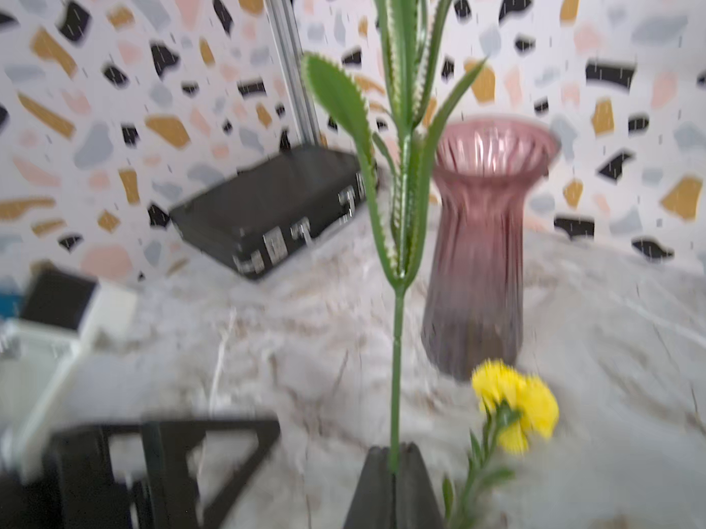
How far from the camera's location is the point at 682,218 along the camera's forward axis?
38.0 centimetres

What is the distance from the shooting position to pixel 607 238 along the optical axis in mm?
452

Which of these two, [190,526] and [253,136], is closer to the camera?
[190,526]

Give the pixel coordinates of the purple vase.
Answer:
(479, 251)

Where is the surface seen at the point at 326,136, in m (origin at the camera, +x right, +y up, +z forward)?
(-0.050, 0.249, 0.732)

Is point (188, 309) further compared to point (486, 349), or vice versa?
point (188, 309)

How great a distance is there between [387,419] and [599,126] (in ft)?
1.363

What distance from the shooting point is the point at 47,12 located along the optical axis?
17.72 inches

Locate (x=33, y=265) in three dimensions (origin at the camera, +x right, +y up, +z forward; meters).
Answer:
(-0.411, -0.001, 0.504)

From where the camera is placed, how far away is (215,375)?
40.2 cm

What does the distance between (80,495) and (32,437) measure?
34 mm

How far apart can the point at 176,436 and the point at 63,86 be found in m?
0.495

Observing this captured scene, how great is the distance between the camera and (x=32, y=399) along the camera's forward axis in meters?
0.183

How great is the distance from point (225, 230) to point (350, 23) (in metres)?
0.365

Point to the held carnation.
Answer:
(396, 336)

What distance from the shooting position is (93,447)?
0.567ft

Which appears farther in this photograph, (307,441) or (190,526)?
(307,441)

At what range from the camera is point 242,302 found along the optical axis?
482 mm

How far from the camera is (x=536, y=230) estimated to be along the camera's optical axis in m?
0.484
